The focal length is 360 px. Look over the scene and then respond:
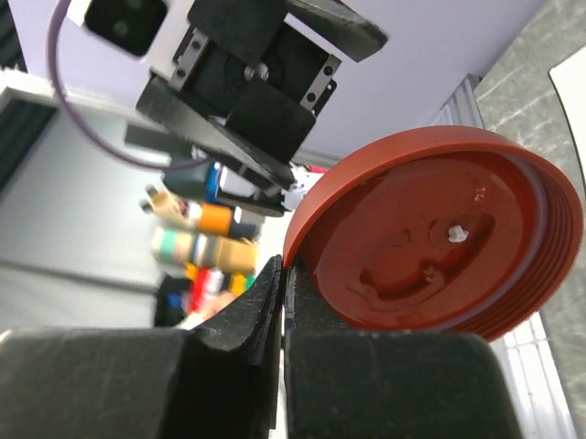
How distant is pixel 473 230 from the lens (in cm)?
15.4

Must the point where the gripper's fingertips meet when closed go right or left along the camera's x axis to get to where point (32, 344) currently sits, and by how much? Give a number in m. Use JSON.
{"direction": "left", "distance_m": 0.020}

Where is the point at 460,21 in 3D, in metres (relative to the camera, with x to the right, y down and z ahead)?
(0.274, -0.335, 0.607)

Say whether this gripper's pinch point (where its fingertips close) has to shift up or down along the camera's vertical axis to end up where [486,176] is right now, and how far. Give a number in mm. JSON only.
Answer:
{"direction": "up", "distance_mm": 34}

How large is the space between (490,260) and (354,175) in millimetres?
90

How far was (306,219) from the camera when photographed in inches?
4.71

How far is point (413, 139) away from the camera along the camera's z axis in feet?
0.378

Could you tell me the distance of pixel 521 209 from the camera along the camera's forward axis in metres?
0.147

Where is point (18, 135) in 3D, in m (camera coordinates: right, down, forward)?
(-2.035, -0.592, 2.577)

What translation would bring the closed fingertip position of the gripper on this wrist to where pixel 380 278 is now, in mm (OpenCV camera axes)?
(41, 9, 12)

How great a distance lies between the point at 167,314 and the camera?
8.003ft

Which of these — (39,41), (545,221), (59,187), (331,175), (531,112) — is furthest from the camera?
(59,187)

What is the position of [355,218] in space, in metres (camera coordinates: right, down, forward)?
(0.022, 0.000, 0.141)

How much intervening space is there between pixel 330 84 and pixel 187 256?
2451 millimetres

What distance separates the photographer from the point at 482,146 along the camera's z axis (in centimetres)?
11.0

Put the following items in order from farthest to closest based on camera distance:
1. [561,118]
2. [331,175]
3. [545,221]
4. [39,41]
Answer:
[39,41] → [561,118] → [545,221] → [331,175]

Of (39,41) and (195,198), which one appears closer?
(39,41)

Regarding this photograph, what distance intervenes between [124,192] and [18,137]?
806 mm

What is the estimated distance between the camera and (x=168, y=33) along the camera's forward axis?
9.32 inches

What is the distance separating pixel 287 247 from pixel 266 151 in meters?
0.130

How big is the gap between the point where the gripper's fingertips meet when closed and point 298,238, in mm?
29

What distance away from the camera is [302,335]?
0.111 feet

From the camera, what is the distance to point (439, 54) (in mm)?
662

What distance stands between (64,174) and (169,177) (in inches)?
30.92

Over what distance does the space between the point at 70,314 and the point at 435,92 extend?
253.4 centimetres

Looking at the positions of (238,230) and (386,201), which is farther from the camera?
(238,230)

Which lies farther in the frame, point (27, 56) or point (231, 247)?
point (231, 247)
